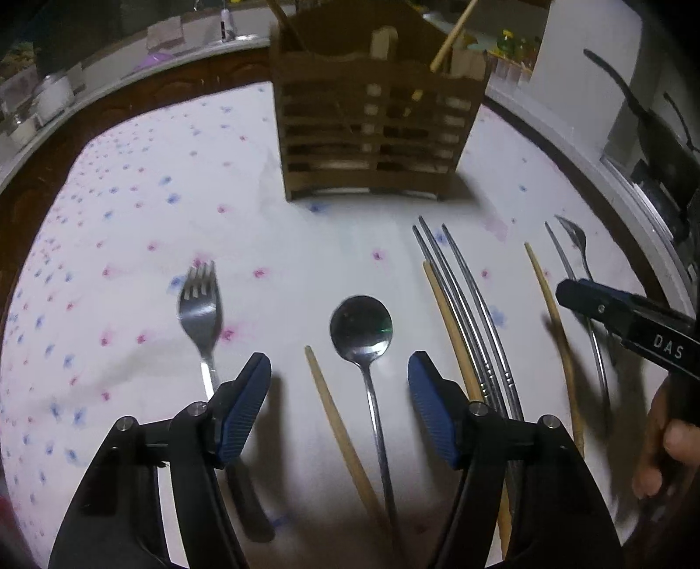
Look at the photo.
At what distance from the camera does the point at 390,201 appear? Answer in inches. Roughly is fine.
8 inches.
How long would a straight line from the point at 565,236 to the point at 540,351 be? Answer in inches. Roughly is fine.
7 inches.
How far is the point at 306,445 from me, looking through this camera? Answer in inches. Roughly is fine.
4 inches.
Give me the range from the camera to the point at 166,270. Answer in inches. Roughly is fine.
6 inches.
